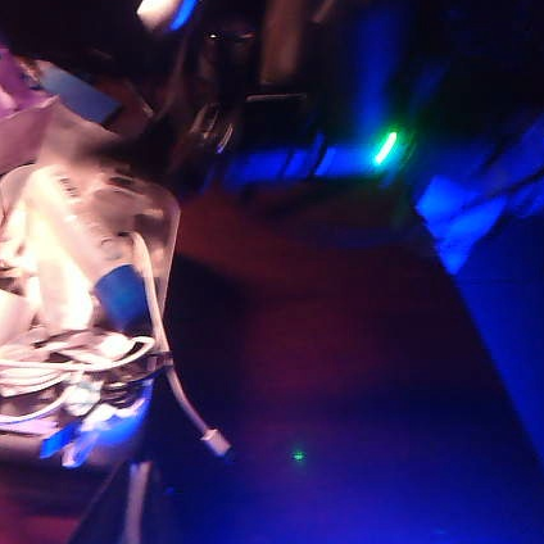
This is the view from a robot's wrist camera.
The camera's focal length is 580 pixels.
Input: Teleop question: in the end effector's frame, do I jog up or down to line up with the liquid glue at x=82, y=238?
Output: down
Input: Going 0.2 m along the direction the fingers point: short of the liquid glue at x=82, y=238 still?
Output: yes
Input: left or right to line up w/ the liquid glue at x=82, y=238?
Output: left
